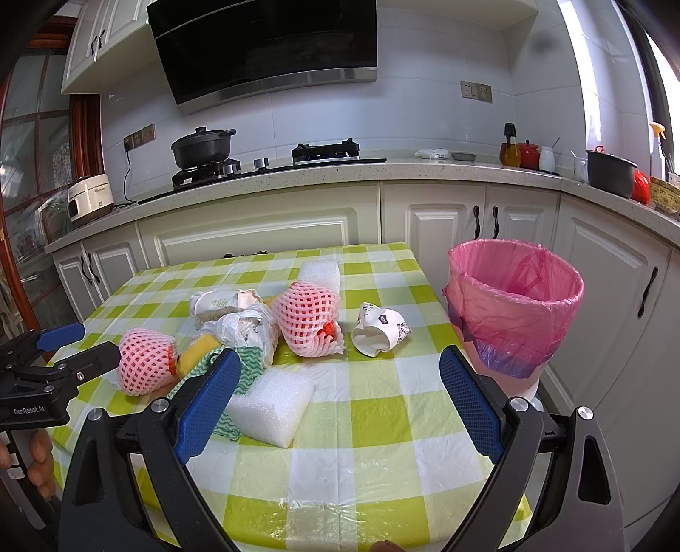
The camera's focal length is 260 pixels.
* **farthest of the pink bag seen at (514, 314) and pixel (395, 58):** Pixel (395, 58).
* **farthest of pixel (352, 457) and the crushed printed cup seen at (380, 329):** The crushed printed cup seen at (380, 329).
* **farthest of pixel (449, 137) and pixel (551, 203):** Pixel (449, 137).
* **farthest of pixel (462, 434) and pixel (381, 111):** Pixel (381, 111).
